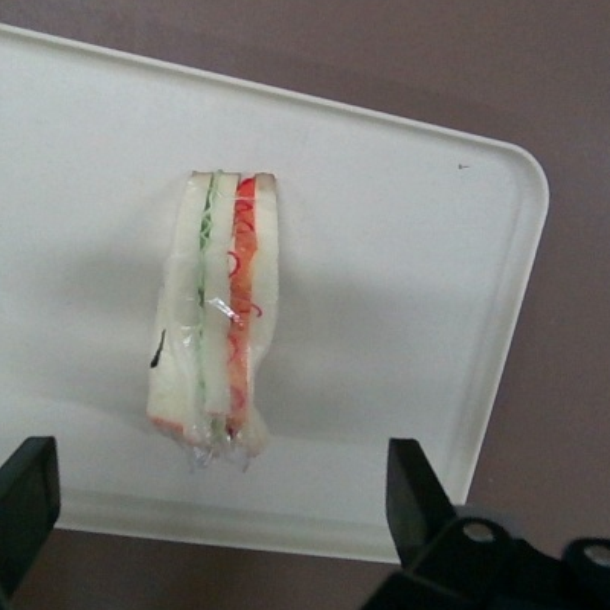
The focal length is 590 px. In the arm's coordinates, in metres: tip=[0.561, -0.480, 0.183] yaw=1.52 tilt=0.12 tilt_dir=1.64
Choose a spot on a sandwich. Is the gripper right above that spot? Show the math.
Sandwich: at (217, 321)
Going straight down, the gripper lands at: (213, 336)
Offset right in the image ≈ 0.002 m
Offset up in the image ≈ 0.007 m
Image right, in the arm's axes = (cos(yaw), sin(yaw)) = (cos(1.52), sin(1.52)) = (0.051, 0.999)
Image up, in the arm's axes = (-sin(yaw), cos(yaw)) = (-0.999, 0.051)
Move = offset right × image right + offset up × image up = 0.002 × (0.051, 0.999) + 0.007 × (-0.999, 0.051) = (-0.007, 0.002) m
Goal = tip + move = (0.561, -0.480) + (-0.007, 0.002) = (0.554, -0.478) m
Length of the move = √((-0.007)² + 0.002²) = 0.007 m
Lined up (within 0.02 m)? 0.007 < 0.02, so yes
